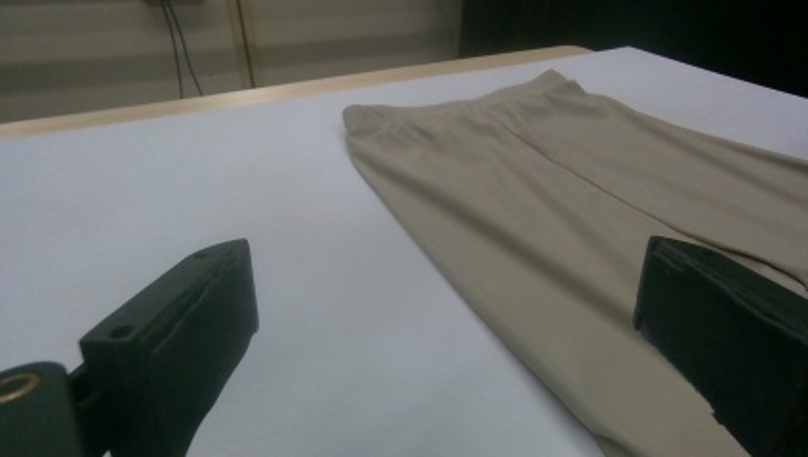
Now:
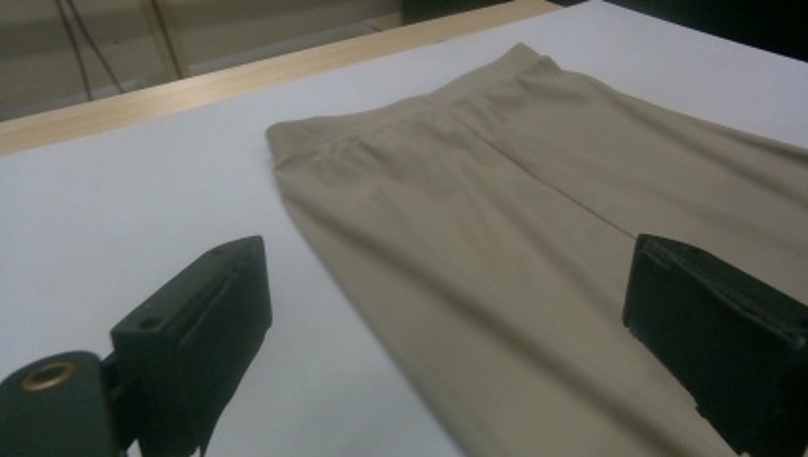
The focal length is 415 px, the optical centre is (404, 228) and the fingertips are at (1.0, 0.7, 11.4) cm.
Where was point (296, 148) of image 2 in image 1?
[365, 123]
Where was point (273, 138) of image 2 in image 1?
[348, 115]
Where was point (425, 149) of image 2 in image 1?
[463, 134]
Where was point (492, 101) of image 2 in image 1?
[522, 108]
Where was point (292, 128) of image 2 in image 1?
[363, 110]
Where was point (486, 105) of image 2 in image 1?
[517, 110]
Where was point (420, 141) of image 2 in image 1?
[460, 128]
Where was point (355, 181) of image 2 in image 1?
[406, 149]
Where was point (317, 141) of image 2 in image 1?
[380, 121]
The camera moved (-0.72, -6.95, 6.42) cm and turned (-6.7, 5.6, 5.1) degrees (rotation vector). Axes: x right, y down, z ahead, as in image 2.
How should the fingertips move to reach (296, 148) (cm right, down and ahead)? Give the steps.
Match in image 1: (365, 123)
Lens distortion: small
Without the rotation = (365, 123) rotated by (6.7, -5.6, -5.1) degrees = (309, 73)
Disparity in y = 73 − 148 = -75 px
Pixels from centre = 73 − 228 = -155 px
Depth = (focal length × move down − pixels from centre × move ahead) ÷ disparity = (415 × (-6.95) − (-155) × 6.42) ÷ (-75) = (-2884.25 − (-995.1)) ÷ (-75) = -1889.15 ÷ (-75) = 25.2 cm
Right of the camera = (x − centre x) × depth ÷ focal length = (296 − 404) × 25.2 ÷ 415 = -6.6 cm
Down from the camera = (y − centre y) × depth ÷ focal length = (148 − 228) × 25.2 ÷ 415 = -4.9 cm
From the fingertips = (right, down, depth) − fingertips = (-6.6, -4.9, 25.2) − (1.0, 0.7, 11.4) = (-7.6, -5.6, 13.8) cm
Between the fingers? no
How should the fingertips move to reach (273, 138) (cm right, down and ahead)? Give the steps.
Match in image 1: (348, 115)
Lens distortion: small
Without the rotation = (348, 115) rotated by (6.7, -5.6, -5.1) degrees = (290, 66)
Disparity in y = 66 − 138 = -72 px
Pixels from centre = 66 − 228 = -162 px
Depth = (focal length × move down − pixels from centre × move ahead) ÷ disparity = (415 × (-6.95) − (-162) × 6.42) ÷ (-72) = (-2884.25 − (-1040.04)) ÷ (-72) = -1844.21 ÷ (-72) = 25.6 cm
Right of the camera = (x − centre x) × depth ÷ focal length = (273 − 404) × 25.6 ÷ 415 = -8.1 cm
Down from the camera = (y − centre y) × depth ÷ focal length = (138 − 228) × 25.6 ÷ 415 = -5.6 cm
From the fingertips = (right, down, depth) − fingertips = (-8.1, -5.6, 25.6) − (1.0, 0.7, 11.4) = (-9.1, -6.3, 14.2) cm
Between the fingers? no
